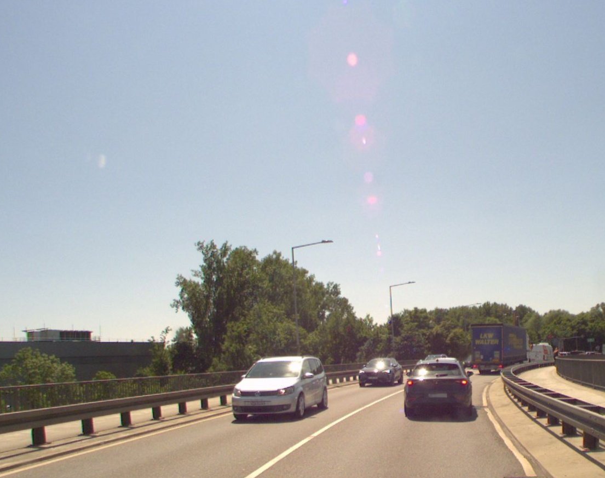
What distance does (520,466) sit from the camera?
618cm

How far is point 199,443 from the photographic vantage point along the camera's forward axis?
31.9 ft

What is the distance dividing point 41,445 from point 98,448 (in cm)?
93

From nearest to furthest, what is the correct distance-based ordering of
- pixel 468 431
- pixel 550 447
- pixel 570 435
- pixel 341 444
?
1. pixel 550 447
2. pixel 570 435
3. pixel 341 444
4. pixel 468 431

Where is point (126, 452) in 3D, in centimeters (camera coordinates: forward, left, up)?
(932, 303, -365)

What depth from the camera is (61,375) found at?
71977 mm

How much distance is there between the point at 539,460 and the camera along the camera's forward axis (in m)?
6.41

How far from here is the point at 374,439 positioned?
362 inches

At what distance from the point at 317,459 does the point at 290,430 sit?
354 cm

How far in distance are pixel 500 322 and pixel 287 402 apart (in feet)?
99.7

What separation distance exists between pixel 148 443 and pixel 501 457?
6.62 m

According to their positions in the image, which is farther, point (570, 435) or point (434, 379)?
point (434, 379)

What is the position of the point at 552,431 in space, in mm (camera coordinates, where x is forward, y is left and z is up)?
(8285, -4344, -3219)

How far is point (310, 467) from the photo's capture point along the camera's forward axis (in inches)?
272

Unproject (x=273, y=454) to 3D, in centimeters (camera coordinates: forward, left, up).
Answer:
(814, 47, -333)

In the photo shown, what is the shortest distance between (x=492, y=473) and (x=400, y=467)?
4.12ft

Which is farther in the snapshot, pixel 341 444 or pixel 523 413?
pixel 523 413

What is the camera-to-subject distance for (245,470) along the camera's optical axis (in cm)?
706

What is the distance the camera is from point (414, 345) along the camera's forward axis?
72.3 meters

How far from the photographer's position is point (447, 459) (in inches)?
279

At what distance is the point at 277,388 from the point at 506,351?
104 ft

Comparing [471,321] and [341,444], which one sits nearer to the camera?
[341,444]

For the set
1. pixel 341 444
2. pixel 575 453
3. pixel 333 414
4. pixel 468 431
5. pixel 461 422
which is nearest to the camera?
pixel 575 453
